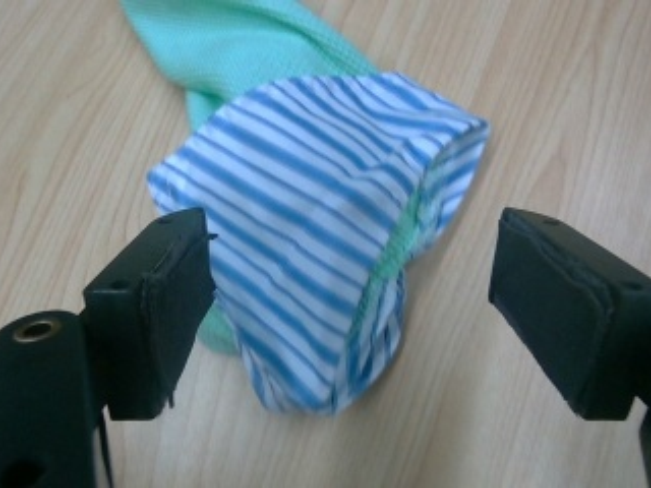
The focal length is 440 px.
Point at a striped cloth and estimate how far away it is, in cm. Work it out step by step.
Pixel: (324, 167)
Opposite edges: (237, 343), (353, 79)
Span in pixels = √((353 − 237)² + (343 − 79)²) = 288 px
Actual span ≈ 11.7 cm
Distance = focal length × actual span / span in pixels = 440 × 11.7 / 288 = 17.9 cm
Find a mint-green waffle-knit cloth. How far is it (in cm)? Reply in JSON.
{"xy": [224, 45], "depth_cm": 20.1}
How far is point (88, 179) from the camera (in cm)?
20.9
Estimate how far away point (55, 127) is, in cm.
22.2
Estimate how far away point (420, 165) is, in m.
0.16
